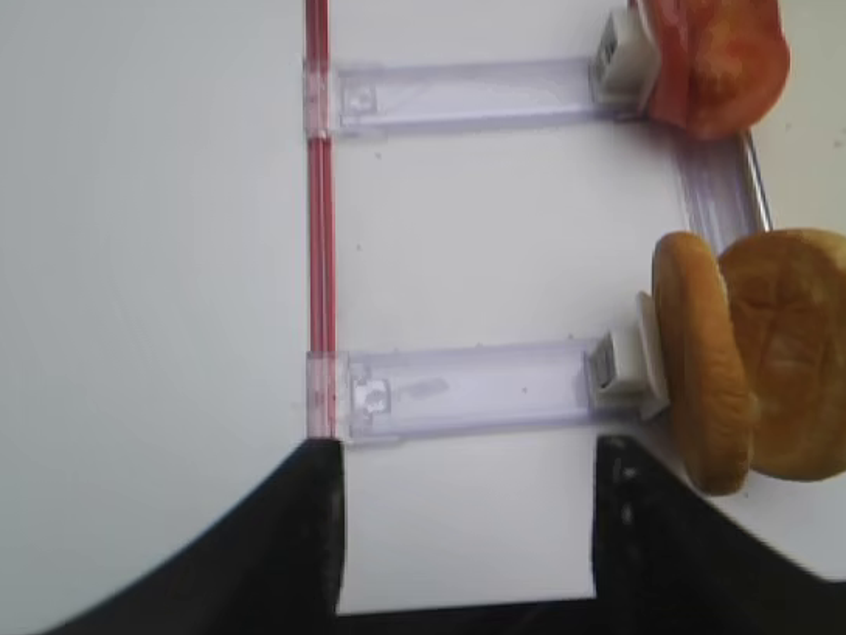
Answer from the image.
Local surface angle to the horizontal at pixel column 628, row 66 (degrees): 89
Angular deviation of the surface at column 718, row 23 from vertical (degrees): 55
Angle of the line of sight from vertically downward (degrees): 18
